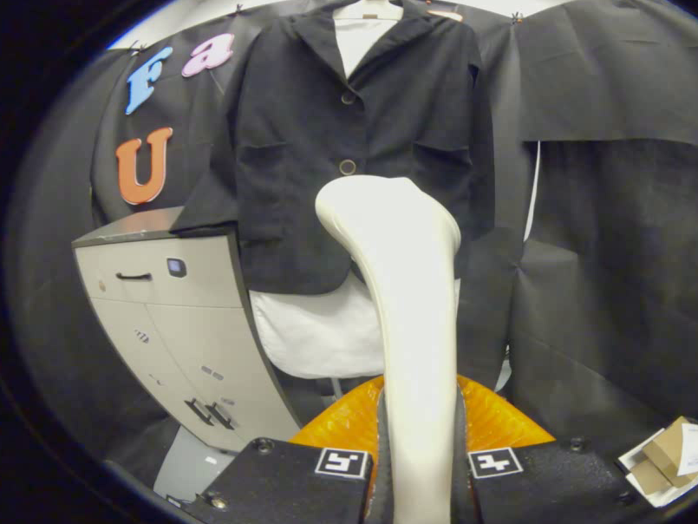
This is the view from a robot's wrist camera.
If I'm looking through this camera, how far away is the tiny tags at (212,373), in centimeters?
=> 56.8 centimeters
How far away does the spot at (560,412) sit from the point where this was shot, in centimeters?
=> 68.2 centimeters
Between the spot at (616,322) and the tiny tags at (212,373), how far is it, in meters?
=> 1.104 meters
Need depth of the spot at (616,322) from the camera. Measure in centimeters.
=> 50.1 centimeters
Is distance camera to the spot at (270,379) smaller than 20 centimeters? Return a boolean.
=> false
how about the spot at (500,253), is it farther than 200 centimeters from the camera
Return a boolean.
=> false
